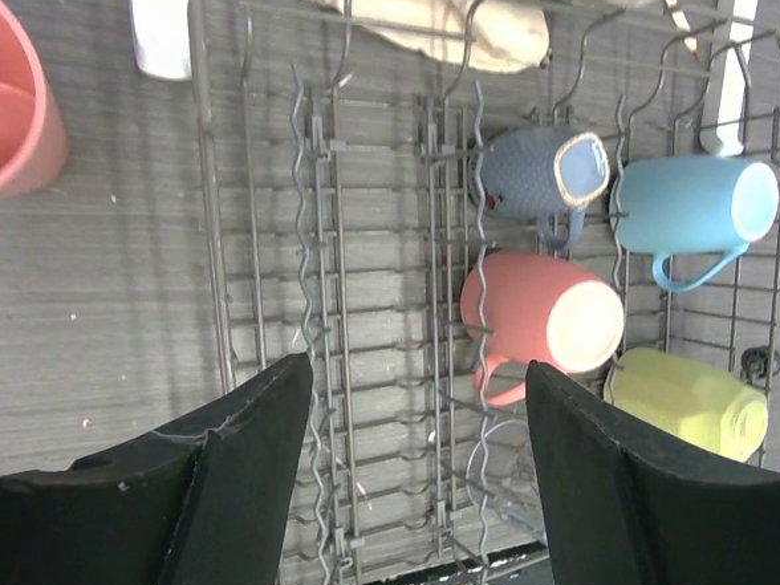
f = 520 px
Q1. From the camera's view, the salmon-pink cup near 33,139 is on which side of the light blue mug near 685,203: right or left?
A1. left

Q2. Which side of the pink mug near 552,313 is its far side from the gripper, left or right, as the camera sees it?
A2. right

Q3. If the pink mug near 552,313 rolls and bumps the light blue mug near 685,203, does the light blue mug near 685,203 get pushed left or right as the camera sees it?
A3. right

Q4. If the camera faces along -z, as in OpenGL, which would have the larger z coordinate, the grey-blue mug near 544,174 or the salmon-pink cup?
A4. the salmon-pink cup

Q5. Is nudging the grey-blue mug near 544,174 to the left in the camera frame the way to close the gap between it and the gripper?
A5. yes

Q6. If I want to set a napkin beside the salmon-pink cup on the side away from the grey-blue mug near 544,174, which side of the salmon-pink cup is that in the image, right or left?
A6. left

